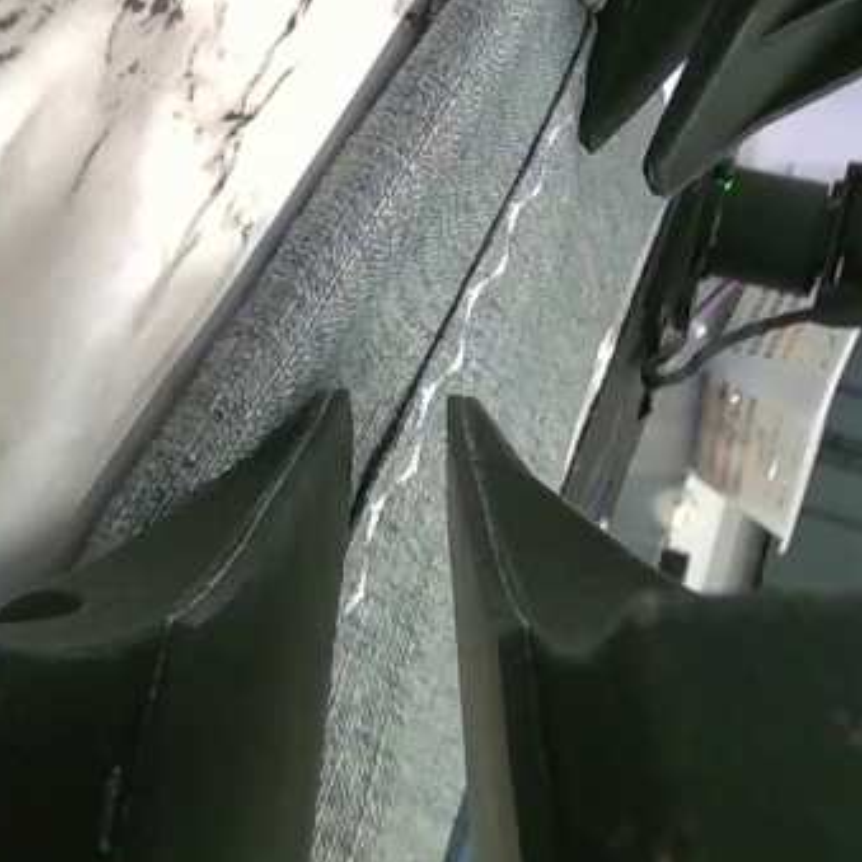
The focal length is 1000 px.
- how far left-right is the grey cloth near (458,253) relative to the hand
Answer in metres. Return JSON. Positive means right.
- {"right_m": 0.012}
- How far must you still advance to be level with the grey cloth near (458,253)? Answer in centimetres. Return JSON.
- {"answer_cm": 3.5}
